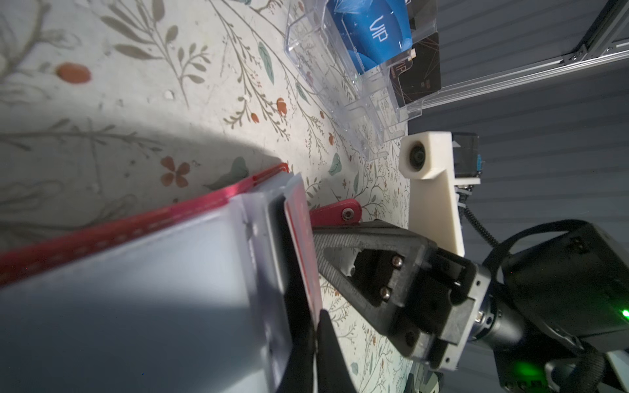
### Which is farther from the spot the photo was taken from, the spot at x=197, y=69 or the spot at x=517, y=363?
spot at x=517, y=363

### Which is farther from the spot the photo was taken from, the spot at x=551, y=19 or the spot at x=378, y=215?
spot at x=551, y=19

### Which is farther from the spot the photo was taken from, the spot at x=249, y=47 or the spot at x=323, y=153?
spot at x=323, y=153

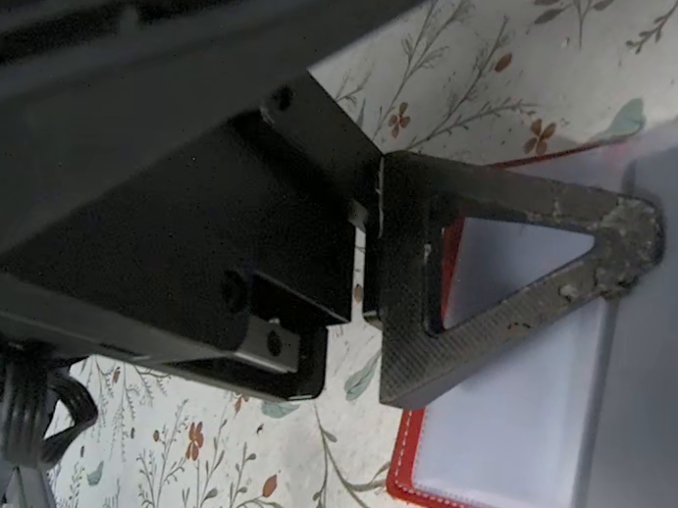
### Which is farther from the spot the photo was taken from, the spot at x=120, y=333 or the spot at x=94, y=23?
spot at x=120, y=333

### Which is farther from the spot the photo was taken from, the spot at x=254, y=405 or the spot at x=351, y=428?
spot at x=254, y=405

### Which is farther from the spot the photo was taken from, the spot at x=1, y=192 or the spot at x=266, y=344?
spot at x=266, y=344

